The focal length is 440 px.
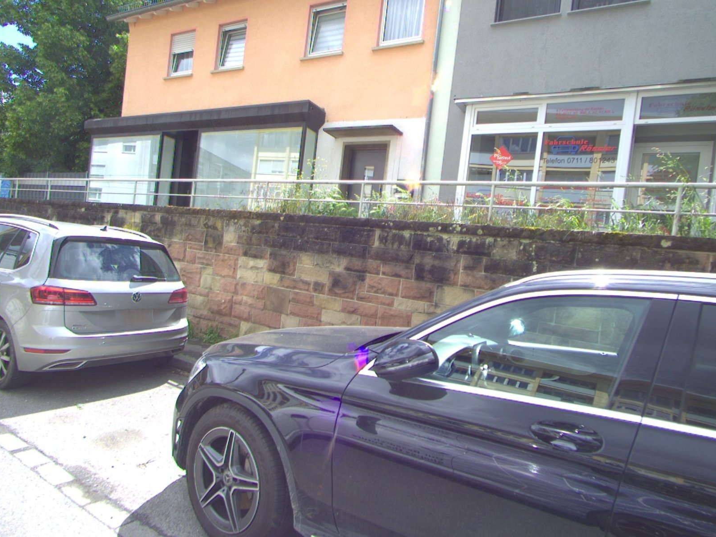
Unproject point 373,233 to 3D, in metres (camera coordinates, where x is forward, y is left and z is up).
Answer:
(4.97, -0.18, 0.37)

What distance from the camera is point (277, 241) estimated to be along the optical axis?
5.74 m

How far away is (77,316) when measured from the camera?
409 centimetres

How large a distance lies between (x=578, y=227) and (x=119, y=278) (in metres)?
4.48

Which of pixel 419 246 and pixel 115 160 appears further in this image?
pixel 115 160

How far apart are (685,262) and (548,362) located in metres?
1.53

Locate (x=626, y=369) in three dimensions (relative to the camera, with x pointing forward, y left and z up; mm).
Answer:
(2717, -1691, -612)

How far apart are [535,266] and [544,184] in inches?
30.2

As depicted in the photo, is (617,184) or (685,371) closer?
(685,371)

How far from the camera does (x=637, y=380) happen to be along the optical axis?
2663 mm

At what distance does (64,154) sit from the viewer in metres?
15.8

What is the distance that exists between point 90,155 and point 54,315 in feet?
39.9

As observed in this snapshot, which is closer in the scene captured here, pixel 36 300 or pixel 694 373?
pixel 694 373

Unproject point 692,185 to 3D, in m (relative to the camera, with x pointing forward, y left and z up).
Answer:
(3.55, -2.73, 0.65)

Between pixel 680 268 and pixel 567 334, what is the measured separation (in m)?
2.59

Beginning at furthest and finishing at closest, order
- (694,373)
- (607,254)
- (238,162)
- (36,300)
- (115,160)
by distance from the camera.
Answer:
1. (115,160)
2. (238,162)
3. (36,300)
4. (607,254)
5. (694,373)

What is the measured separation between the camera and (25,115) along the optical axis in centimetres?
1457

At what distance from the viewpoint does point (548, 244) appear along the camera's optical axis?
4.03 metres

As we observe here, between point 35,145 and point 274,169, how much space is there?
1045cm

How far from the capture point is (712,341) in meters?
1.45

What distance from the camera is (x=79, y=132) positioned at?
16.9 metres

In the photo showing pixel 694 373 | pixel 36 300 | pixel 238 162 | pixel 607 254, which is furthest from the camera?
pixel 238 162

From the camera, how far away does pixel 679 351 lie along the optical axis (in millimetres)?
1449
